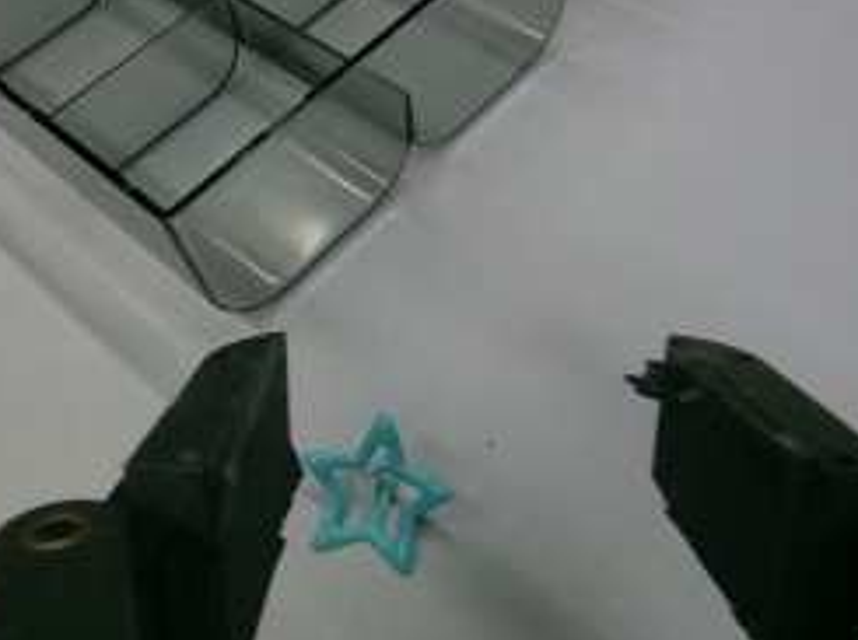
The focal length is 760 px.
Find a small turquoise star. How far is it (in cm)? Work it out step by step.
Location: (379, 459)
Opposite edges: (327, 452), (415, 561)
Size in pixels = sqrt((415 - 327)^2 + (561 - 452)^2) = 140 px
Actual size: about 2.7 cm
Distance from the camera = focal length * actual size / size in pixels = 760 * 2.7 / 140 = 14.7 cm
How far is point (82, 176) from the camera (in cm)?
15.8
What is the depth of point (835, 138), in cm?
18.4
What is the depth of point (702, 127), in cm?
18.8
